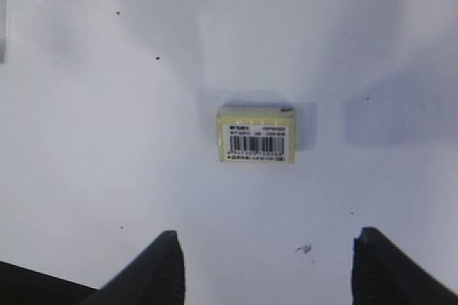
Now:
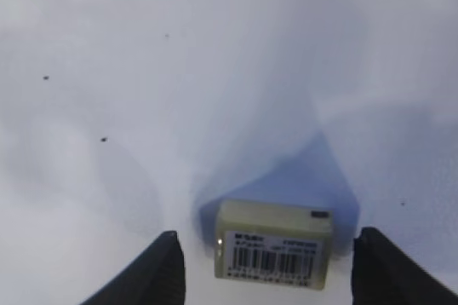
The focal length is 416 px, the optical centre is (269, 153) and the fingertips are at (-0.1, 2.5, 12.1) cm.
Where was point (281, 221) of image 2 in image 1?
[261, 114]
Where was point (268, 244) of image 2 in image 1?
[252, 131]
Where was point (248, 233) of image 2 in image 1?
[238, 125]
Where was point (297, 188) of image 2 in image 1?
[273, 93]
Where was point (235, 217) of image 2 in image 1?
[229, 115]
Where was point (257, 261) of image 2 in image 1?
[246, 145]
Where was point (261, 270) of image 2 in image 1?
[250, 151]
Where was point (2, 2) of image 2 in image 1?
out of view
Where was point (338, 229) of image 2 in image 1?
[300, 119]
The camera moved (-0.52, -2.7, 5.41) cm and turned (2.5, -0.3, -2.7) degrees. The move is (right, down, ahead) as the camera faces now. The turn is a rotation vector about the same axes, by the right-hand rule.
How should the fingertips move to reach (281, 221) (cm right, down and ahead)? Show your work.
Match in image 1: (261, 114)
Lens distortion: small
Corrected for the turn = (261, 114) rotated by (-2.5, 0.3, 2.7) degrees = (265, 132)
Disparity in y = 132 − 221 = -89 px
Pixels from centre = 132 − 153 = -21 px
Depth = (focal length × move down − pixels from centre × move ahead) ÷ disparity = (416 × (-2.7) − (-21) × 5.41) ÷ (-89) = (-1123.2 − (-113.61)) ÷ (-89) = -1009.59 ÷ (-89) = 11.3 cm
Right of the camera = (x − centre x) × depth ÷ focal length = (281 − 269) × 11.3 ÷ 416 = 0.3 cm
Down from the camera = (y − centre y) × depth ÷ focal length = (221 − 153) × 11.3 ÷ 416 = 1.8 cm
Offset = (right, down, depth) − fingertips = (0.3, 1.8, 11.3) − (-0.1, 2.5, 12.1) = (0.4, -0.7, -0.8) cm
Between the fingers? yes
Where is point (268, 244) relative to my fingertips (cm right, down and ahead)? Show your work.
Match in image 1: (252, 131)
Lens distortion: small
Corrected for the turn = (252, 131) rotated by (-2.5, 0.3, 2.7) degrees = (255, 148)
Disparity in y = 148 − 244 = -96 px
Pixels from centre = 148 − 153 = -5 px
Depth = (focal length × move down − pixels from centre × move ahead) ÷ disparity = (416 × (-2.7) − (-5) × 5.41) ÷ (-96) = (-1123.2 − (-27.05)) ÷ (-96) = -1096.15 ÷ (-96) = 11.4 cm
Right of the camera = (x − centre x) × depth ÷ focal length = (268 − 269) × 11.4 ÷ 416 = 0.0 cm
Down from the camera = (y − centre y) × depth ÷ focal length = (244 − 153) × 11.4 ÷ 416 = 2.5 cm
Offset = (right, down, depth) − fingertips = (0.0, 2.5, 11.4) − (-0.1, 2.5, 12.1) = (0.1, 0.0, -0.7) cm
Between the fingers? yes
